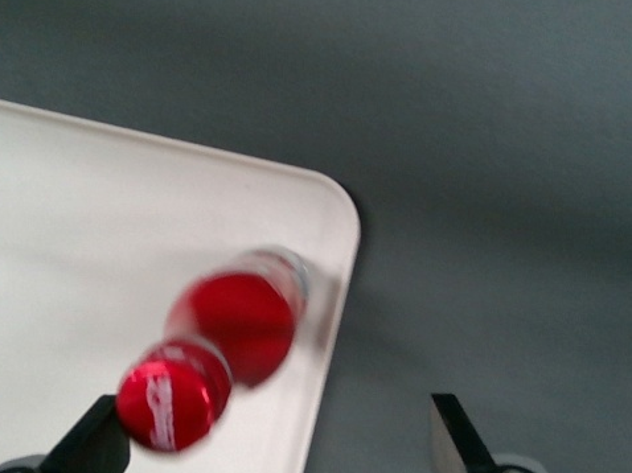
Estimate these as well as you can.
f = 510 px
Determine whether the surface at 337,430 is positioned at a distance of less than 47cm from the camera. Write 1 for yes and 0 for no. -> 1
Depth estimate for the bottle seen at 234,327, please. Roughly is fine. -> 18cm
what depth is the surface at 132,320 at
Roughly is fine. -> 32cm
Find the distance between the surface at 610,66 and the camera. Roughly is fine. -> 30cm
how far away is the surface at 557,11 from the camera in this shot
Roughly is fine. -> 30cm
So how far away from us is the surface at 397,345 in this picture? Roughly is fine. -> 32cm
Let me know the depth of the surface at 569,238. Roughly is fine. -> 31cm
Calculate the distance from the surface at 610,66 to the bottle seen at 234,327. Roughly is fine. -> 27cm
